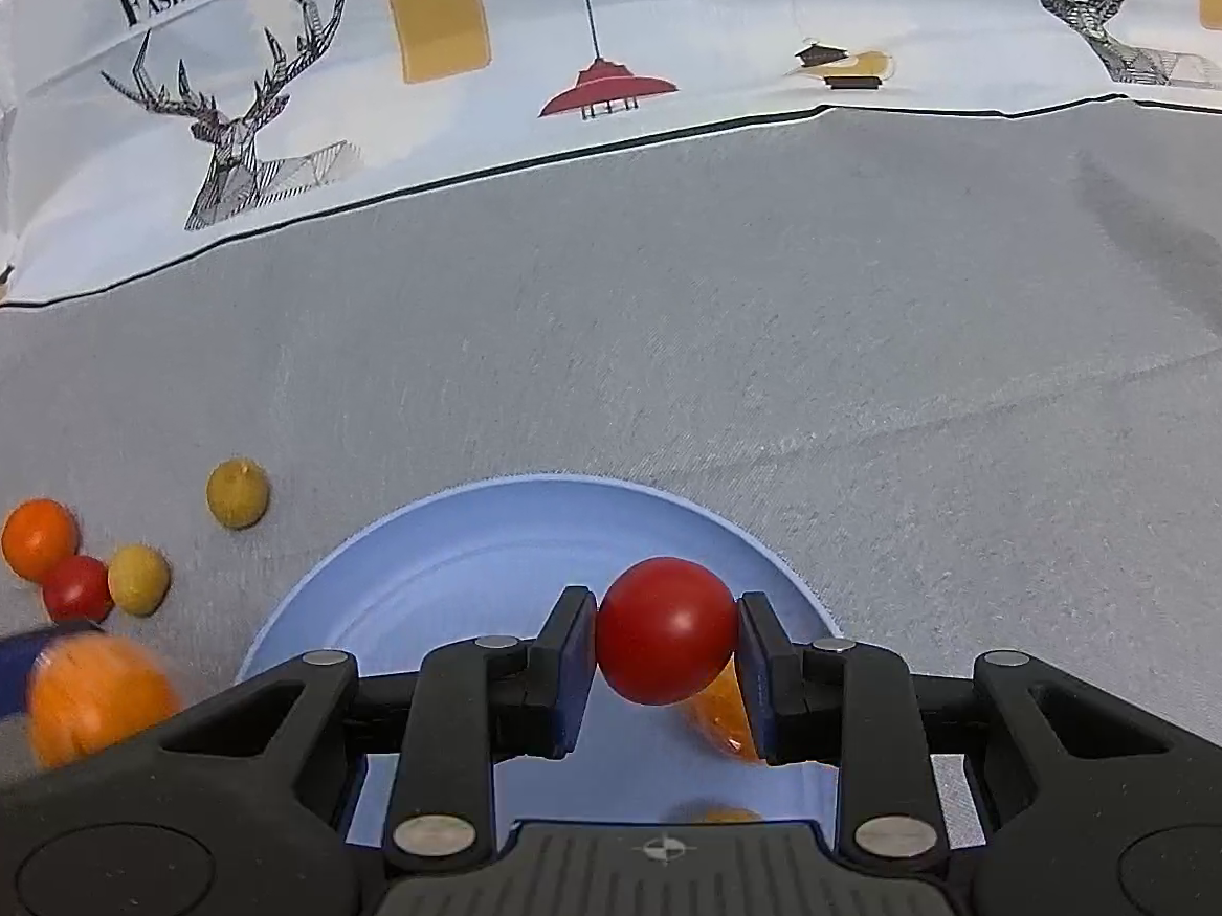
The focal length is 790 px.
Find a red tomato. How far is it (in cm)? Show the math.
Position in the image: (665, 632)
Edges: (665, 557), (665, 704)
Span in the image = 704 - 557 = 147 px
True span ≈ 2.6 cm
Distance from the camera = focal length × true span / span in the image = 790 × 2.6 / 147 = 14.0 cm
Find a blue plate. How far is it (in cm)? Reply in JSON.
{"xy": [485, 557], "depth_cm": 26.3}
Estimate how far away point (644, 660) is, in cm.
12.7
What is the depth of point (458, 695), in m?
0.08
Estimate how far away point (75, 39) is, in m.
0.39
